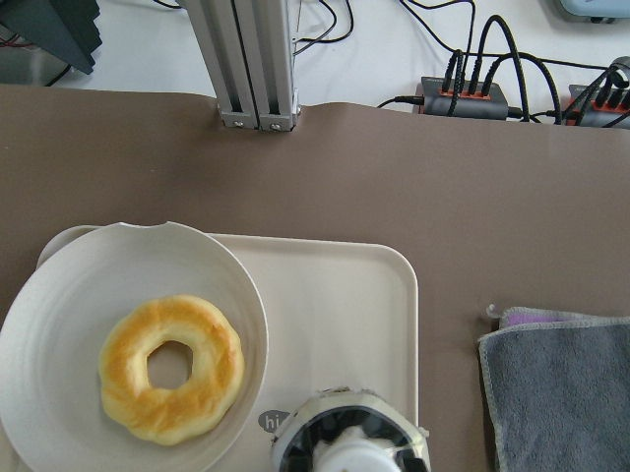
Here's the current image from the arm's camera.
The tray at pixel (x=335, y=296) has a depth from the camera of 37.0 cm.
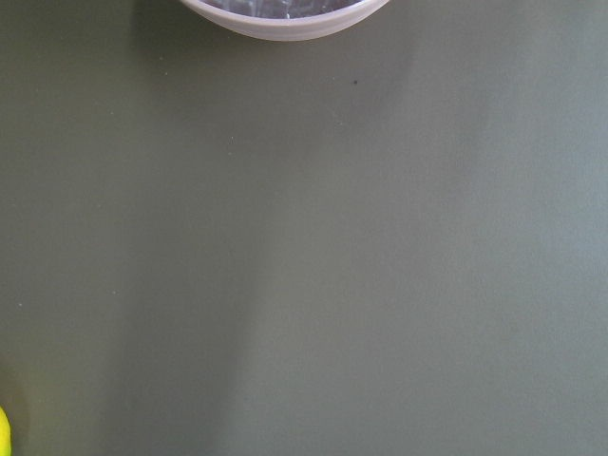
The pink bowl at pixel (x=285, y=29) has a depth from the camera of 25.5 cm.
